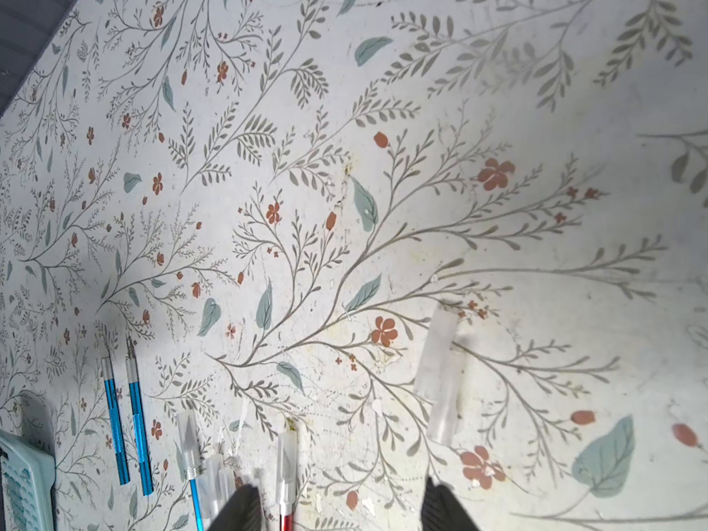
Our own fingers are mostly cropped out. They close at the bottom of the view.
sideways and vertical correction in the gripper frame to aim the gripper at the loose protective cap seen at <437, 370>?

right: 4.3 cm / down: 2.4 cm

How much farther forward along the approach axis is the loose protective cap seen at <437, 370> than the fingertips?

roughly 8.3 cm

